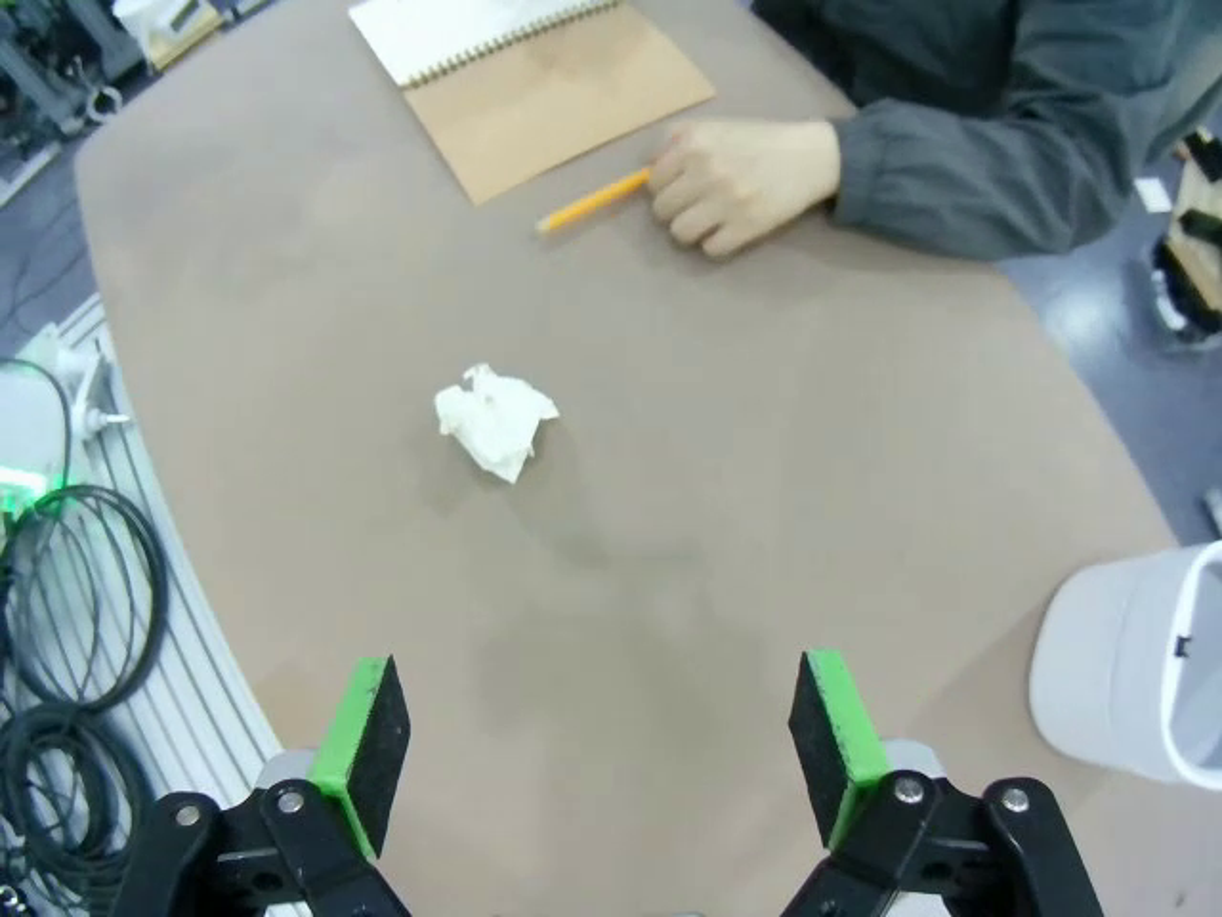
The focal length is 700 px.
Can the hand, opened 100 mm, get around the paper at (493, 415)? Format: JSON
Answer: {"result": true}
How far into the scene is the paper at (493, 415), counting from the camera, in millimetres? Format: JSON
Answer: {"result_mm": 388}
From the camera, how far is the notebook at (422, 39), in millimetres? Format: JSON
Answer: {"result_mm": 492}
